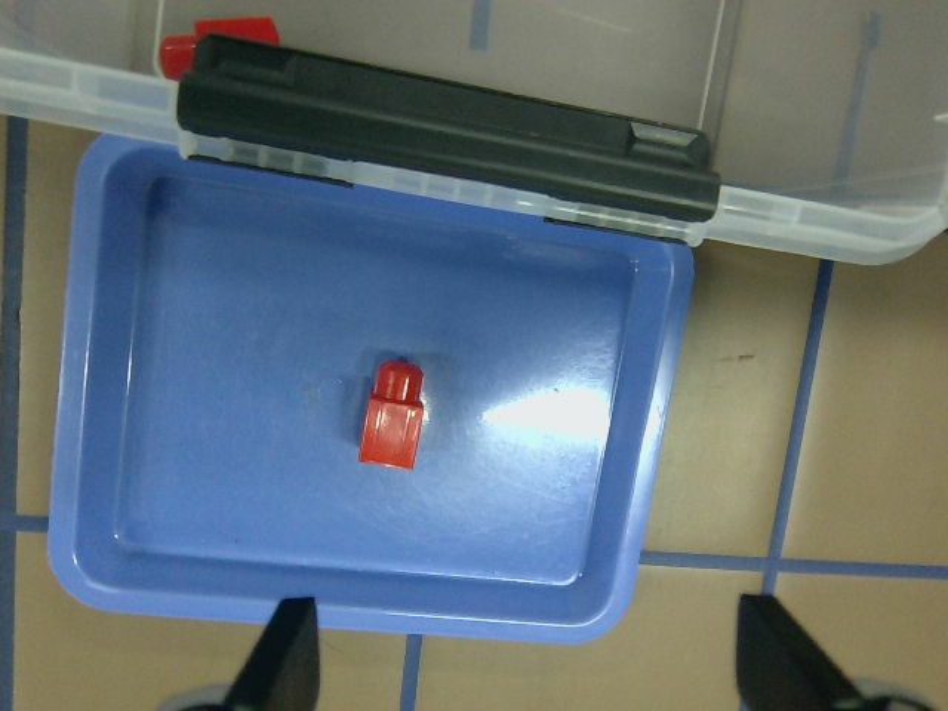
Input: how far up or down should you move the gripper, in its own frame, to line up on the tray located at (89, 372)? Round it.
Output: Offset is 3 centimeters up.
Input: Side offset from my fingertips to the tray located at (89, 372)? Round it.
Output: Something like 22 centimeters to the left.
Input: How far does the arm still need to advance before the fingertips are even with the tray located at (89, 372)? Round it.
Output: Approximately 20 centimeters.
